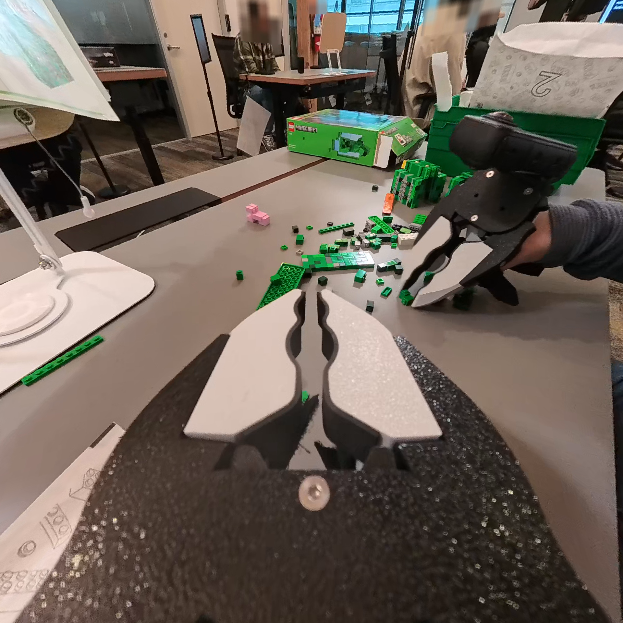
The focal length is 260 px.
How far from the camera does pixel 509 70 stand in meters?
0.428

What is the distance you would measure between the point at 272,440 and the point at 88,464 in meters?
0.186

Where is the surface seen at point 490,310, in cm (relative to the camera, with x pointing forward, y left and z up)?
(29.9, -20.5, 0.2)

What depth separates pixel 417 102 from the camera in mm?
1908

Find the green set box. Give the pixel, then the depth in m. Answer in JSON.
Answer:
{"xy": [343, 138], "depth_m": 0.646}

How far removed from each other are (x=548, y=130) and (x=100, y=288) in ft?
2.481

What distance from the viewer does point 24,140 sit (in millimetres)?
236

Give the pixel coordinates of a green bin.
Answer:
(446,138)

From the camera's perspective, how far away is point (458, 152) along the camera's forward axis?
0.196 meters

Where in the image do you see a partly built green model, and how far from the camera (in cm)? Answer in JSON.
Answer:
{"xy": [416, 184], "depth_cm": 45.8}

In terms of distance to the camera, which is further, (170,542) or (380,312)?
(380,312)

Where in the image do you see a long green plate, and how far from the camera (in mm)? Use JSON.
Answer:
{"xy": [62, 361], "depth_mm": 241}

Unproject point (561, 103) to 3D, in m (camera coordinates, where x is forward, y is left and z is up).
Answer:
(0.434, -0.416, 0.346)

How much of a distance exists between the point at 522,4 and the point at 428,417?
6.457 metres

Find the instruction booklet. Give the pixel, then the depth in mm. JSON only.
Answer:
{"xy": [33, 539], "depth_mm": 152}

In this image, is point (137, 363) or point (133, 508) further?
point (137, 363)

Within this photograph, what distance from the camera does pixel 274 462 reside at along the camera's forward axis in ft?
0.609

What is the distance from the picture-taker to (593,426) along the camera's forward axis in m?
0.207

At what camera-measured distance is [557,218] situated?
0.816 ft

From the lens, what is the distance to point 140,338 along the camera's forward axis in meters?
0.266

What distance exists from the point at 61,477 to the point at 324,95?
301.7cm

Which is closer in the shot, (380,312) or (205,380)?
(205,380)
